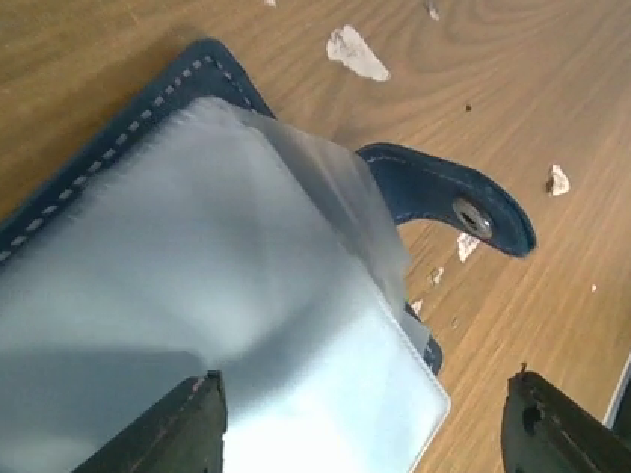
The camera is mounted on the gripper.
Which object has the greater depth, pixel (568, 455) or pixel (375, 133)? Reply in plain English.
Pixel (375, 133), it's more distant.
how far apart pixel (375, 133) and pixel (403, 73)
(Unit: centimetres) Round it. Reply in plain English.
About 2 cm apart.
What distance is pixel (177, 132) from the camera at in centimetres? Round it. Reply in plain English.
Maybe 9 cm.
